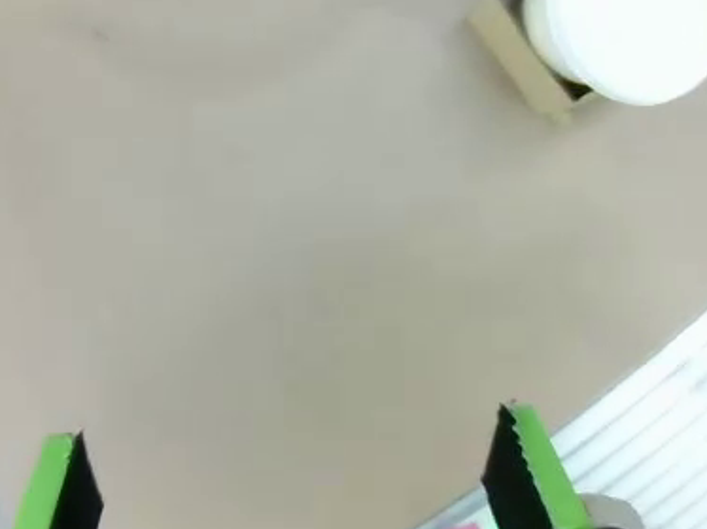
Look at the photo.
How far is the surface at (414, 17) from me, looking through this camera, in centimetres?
Around 45.0 cm.
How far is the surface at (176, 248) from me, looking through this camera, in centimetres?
Around 47.8 cm.
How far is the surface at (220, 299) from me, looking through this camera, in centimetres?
Around 48.4 cm.
